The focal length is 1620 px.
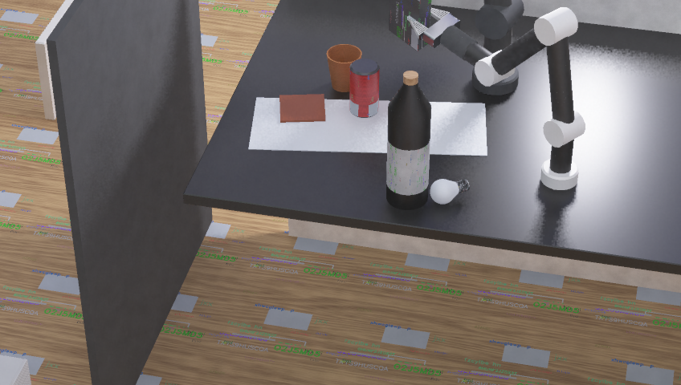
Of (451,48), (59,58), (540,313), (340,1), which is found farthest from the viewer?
(540,313)

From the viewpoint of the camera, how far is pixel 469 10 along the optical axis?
4024 millimetres

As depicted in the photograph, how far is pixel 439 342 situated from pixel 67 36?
4.720 ft

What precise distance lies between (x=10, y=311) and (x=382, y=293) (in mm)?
1004

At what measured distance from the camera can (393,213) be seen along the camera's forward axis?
338.3 centimetres

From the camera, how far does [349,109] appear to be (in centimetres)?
366.9

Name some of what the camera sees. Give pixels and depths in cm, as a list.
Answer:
- cup [341, 65]: 368.0 cm
- bottle [408, 145]: 328.9 cm

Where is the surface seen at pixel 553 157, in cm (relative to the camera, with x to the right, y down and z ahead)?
(45.0, -7.4, 341.9)

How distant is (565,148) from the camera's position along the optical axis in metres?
3.394

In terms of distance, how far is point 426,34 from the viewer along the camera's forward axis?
3.571 meters

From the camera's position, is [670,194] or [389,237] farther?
[389,237]

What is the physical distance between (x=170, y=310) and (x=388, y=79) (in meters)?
1.001

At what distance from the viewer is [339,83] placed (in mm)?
3722

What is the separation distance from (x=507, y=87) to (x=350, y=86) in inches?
14.62

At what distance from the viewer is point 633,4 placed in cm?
391.5

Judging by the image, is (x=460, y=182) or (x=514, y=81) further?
(x=514, y=81)

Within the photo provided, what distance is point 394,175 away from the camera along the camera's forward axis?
10.987ft

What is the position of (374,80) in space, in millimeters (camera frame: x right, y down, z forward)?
(76, -249, 3597)
